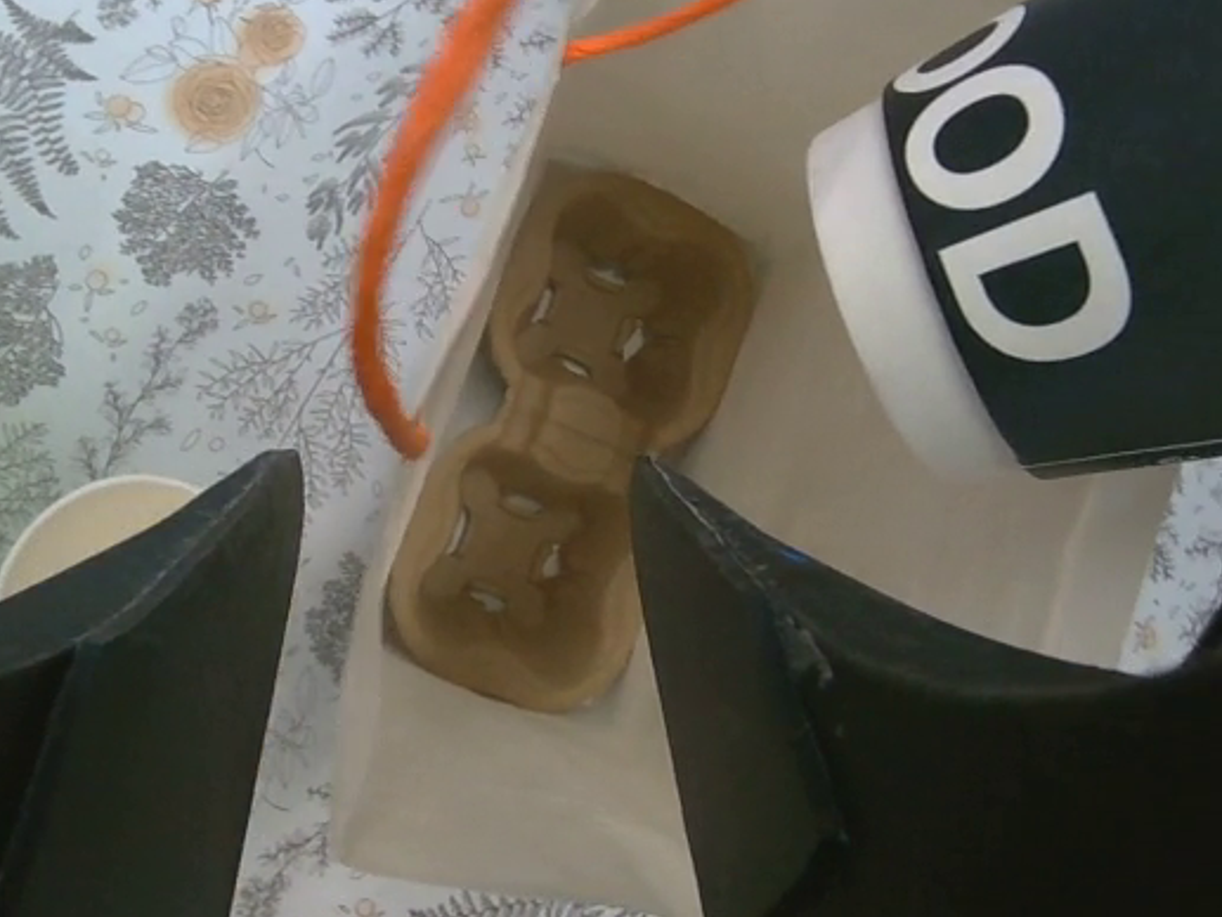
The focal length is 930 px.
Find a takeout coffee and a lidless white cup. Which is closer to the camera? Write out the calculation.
Takeout coffee: at (1029, 216), depth ≈ 11.1 cm
Lidless white cup: at (105, 511), depth ≈ 30.6 cm
Comparison: 11.1 < 30.6
Closer to the camera: takeout coffee
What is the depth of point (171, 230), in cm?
41.7
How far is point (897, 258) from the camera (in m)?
0.122
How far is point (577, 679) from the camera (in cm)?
36.7
